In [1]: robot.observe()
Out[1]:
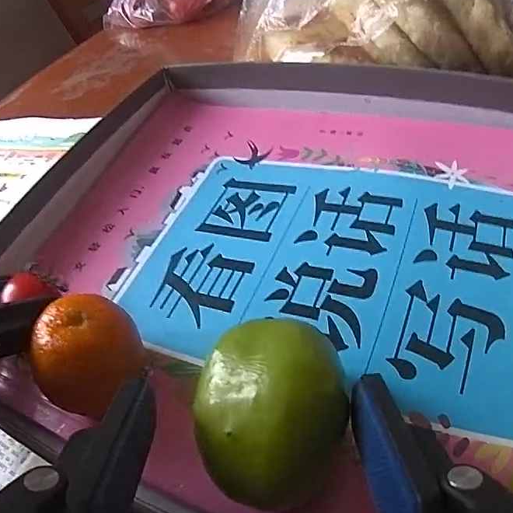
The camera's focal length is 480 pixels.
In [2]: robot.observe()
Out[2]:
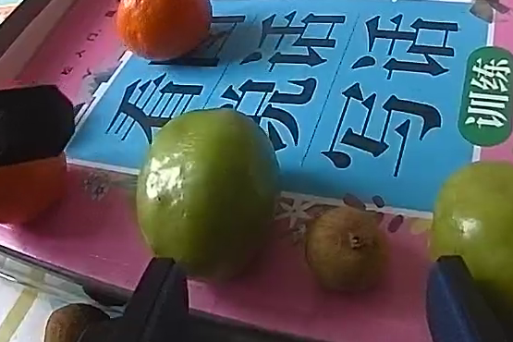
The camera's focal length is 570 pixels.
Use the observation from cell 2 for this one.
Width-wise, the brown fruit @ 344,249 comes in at 23 mm.
